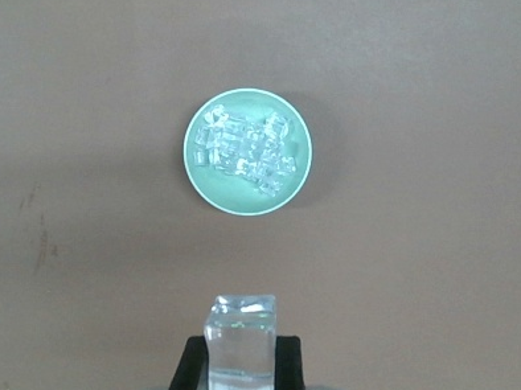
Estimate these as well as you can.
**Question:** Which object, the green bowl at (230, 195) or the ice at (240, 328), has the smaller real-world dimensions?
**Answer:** The ice.

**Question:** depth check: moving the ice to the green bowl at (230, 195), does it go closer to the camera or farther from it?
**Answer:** Farther.

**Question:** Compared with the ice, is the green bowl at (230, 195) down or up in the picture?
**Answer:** Up.

